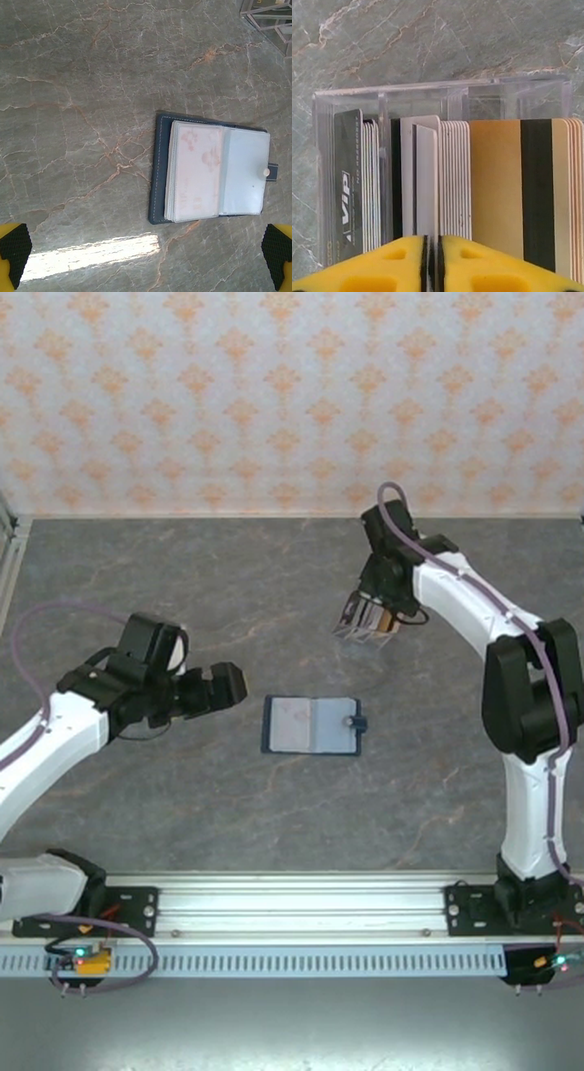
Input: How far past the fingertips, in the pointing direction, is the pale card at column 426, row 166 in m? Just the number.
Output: 0.028
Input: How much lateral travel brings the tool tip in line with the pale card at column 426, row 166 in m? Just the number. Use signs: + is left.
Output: 0.003
